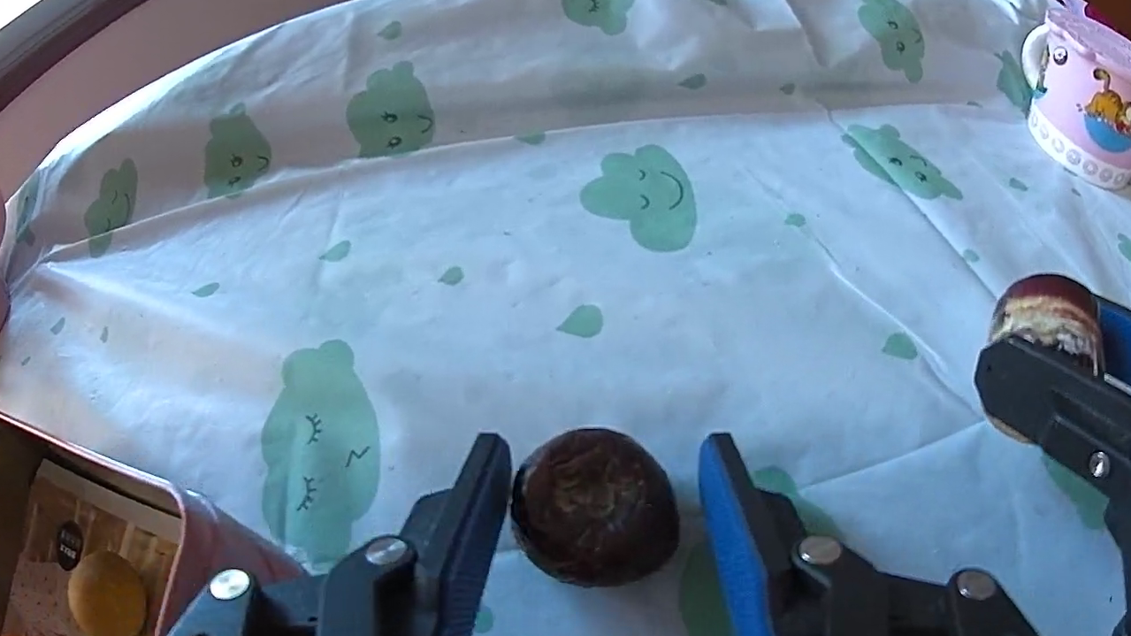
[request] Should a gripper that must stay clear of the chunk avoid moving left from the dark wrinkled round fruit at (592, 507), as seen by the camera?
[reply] no
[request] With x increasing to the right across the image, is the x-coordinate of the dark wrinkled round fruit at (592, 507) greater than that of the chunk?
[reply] no
